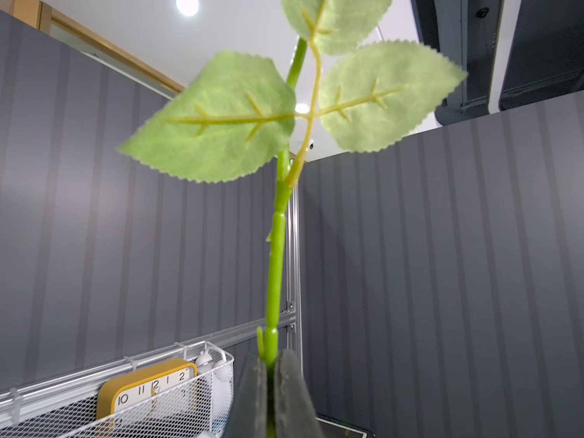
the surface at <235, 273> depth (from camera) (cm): 63.5
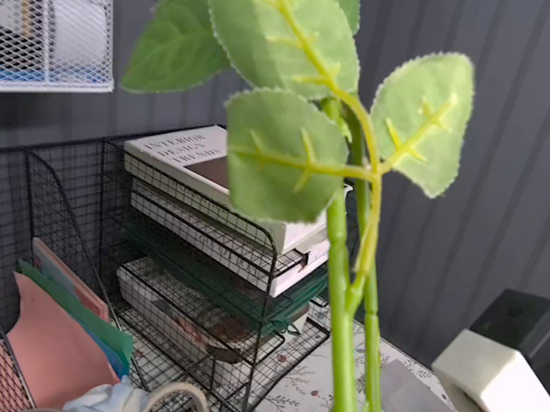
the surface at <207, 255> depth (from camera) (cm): 56.7
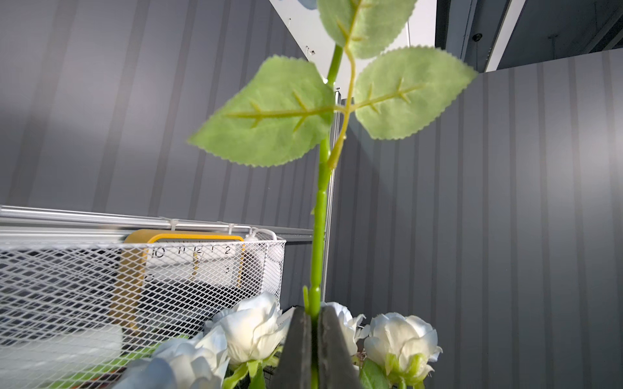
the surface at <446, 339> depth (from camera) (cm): 54.3
